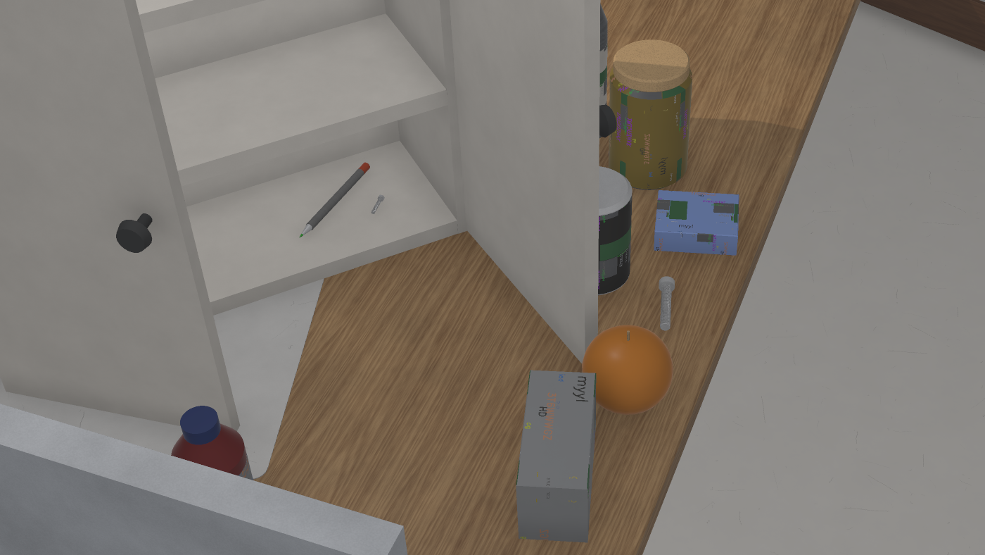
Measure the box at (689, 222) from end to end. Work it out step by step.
True size ≈ 8.2 cm
Opposite edges: (656, 220), (737, 225)
Size in pixels = √((737 - 656)² + (225 - 220)²) = 81 px
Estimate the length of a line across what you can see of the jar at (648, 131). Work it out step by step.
True size ≈ 15.7 cm
Opposite edges: (646, 189), (652, 40)
Size in pixels = √((652 - 646)² + (189 - 40)²) = 149 px
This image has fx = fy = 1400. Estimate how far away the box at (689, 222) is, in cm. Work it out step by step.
Distance = focal length × true size / size in pixels = 1400 × 8.2 / 81 = 141.7 cm
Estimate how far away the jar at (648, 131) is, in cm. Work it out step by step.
Distance = focal length × true size / size in pixels = 1400 × 15.7 / 149 = 147.5 cm
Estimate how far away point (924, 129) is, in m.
2.639
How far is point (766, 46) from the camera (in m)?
1.700
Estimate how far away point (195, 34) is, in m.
1.370
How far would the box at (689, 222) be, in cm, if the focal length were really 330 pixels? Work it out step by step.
Distance = focal length × true size / size in pixels = 330 × 8.2 / 81 = 33.4 cm
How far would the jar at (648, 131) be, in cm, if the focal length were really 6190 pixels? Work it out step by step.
Distance = focal length × true size / size in pixels = 6190 × 15.7 / 149 = 652.2 cm
